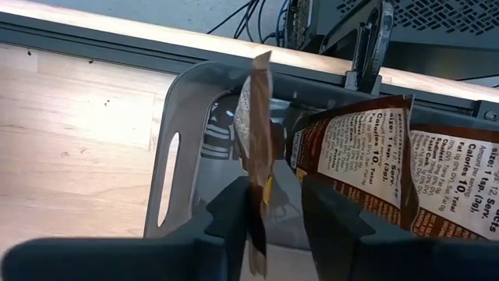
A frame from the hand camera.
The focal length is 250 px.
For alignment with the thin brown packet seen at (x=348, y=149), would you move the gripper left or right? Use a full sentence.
With the gripper as reference, the thin brown packet seen at (x=348, y=149) sits to the right.
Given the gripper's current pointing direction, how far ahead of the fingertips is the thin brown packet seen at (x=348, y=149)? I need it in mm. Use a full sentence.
The axial distance from the jaws to the thin brown packet seen at (x=348, y=149) is 28 mm.
